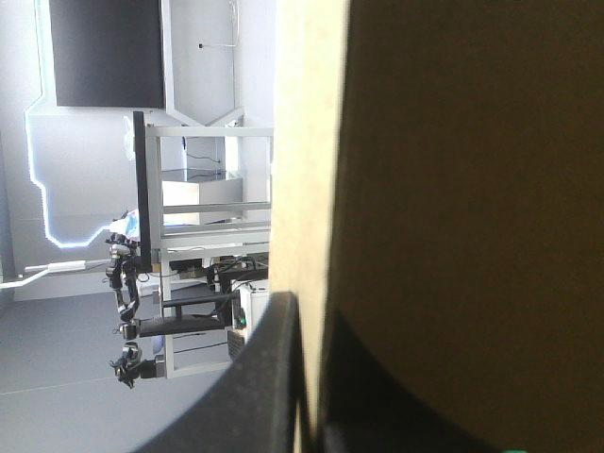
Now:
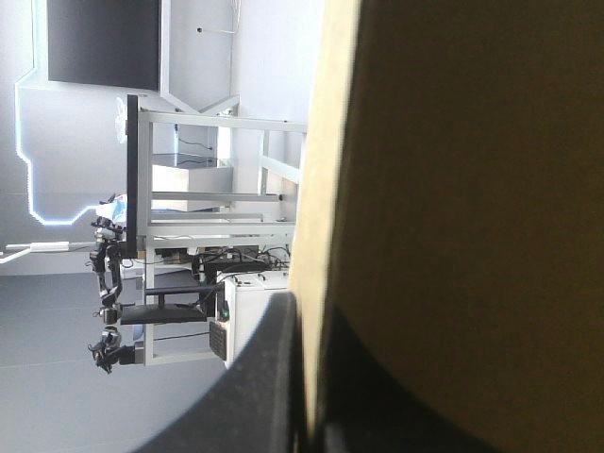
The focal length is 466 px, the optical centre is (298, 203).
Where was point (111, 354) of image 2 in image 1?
[133, 369]
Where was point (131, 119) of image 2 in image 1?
[138, 135]
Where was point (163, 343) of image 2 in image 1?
[183, 356]
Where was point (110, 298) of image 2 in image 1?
[129, 313]
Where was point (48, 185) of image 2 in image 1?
[62, 208]
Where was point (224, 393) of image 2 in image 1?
on the gripper
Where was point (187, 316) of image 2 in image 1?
[205, 326]
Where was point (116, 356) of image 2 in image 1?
[137, 370]
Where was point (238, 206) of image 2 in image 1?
[249, 215]
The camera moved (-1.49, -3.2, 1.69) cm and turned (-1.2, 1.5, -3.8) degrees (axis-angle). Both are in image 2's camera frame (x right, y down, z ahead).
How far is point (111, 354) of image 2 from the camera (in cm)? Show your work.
Match in image 1: (133, 369)
Lens distortion: small
Without the rotation = (133, 369) rotated by (1.2, -1.5, 3.8) degrees = (110, 348)
Parallax in y = 348 - 354 = -6 px, too small to triangulate
Depth by eye: about 301.6 cm
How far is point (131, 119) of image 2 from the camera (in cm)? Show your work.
Match in image 1: (138, 135)
Lens distortion: small
Without the rotation = (138, 135) rotated by (1.2, -1.5, 3.8) degrees = (129, 113)
Parallax in y = 113 - 119 = -6 px, too small to triangulate
Depth by eye: about 234.9 cm
